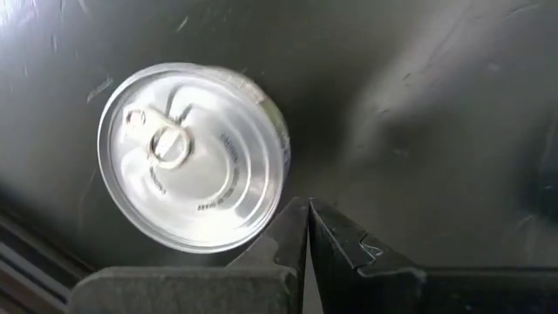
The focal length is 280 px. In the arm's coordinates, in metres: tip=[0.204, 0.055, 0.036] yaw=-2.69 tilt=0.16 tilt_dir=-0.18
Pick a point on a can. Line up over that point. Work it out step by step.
Can: at (194, 147)
Going straight down, the gripper lands at: (311, 175)
Offset right in the image ≈ -0.050 m
Offset up in the image ≈ 0.020 m
Image right, in the arm's axes = (cos(yaw), sin(yaw)) = (cos(-2.69), sin(-2.69)) = (-0.900, -0.436)
Image up, in the arm's axes = (-sin(yaw), cos(yaw)) = (0.436, -0.900)
Move = offset right × image right + offset up × image up = -0.050 × (-0.900, -0.436) + 0.020 × (0.436, -0.900) = (0.054, 0.004) m
Target = tip + move = (0.204, 0.055) + (0.054, 0.004) = (0.258, 0.059) m
Length of the move = √(0.054² + 0.004²) = 0.054 m
Lined up to begin with (within 0.02 m)? 0.054 ≥ 0.02, so no
